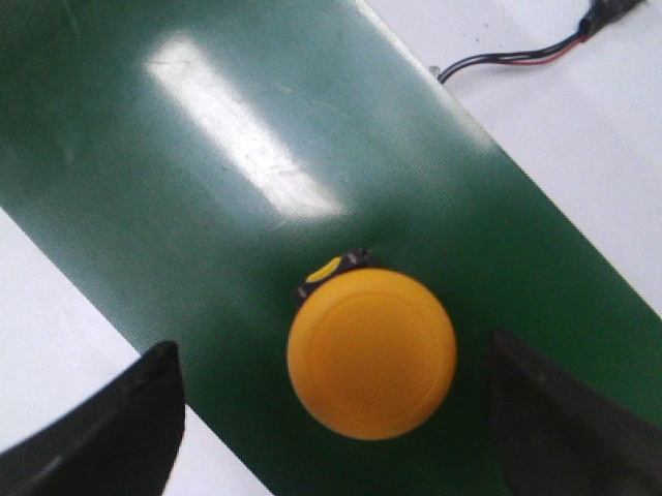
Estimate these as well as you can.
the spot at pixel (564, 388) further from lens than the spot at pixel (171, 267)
Nope
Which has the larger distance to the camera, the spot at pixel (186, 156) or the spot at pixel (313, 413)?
The spot at pixel (186, 156)
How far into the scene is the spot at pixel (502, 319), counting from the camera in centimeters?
18.7 centimeters
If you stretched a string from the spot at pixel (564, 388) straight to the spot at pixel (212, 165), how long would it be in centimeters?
14.1 centimeters
